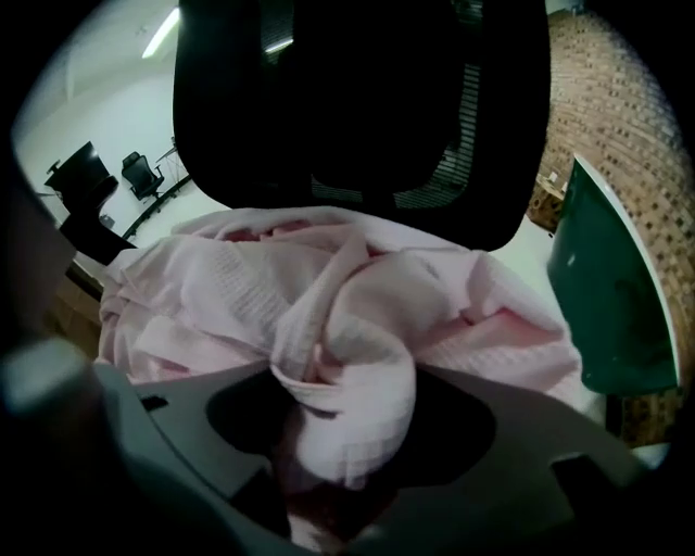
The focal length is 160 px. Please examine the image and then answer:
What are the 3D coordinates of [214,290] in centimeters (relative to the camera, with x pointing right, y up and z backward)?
(-9.6, -0.8, -10.0)

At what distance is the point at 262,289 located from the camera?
102 millimetres

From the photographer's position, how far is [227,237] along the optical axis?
4.80 inches

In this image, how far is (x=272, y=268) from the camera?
0.105 metres

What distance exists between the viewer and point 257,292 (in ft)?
0.331

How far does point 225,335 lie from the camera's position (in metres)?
0.095

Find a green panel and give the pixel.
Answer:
(607, 293)

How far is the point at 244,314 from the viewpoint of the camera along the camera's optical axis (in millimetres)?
97

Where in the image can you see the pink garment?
[359, 282]

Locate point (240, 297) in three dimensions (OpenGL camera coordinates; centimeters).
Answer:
(-7.2, -1.2, -10.0)

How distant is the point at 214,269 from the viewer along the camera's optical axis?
0.338 feet

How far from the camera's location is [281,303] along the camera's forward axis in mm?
99
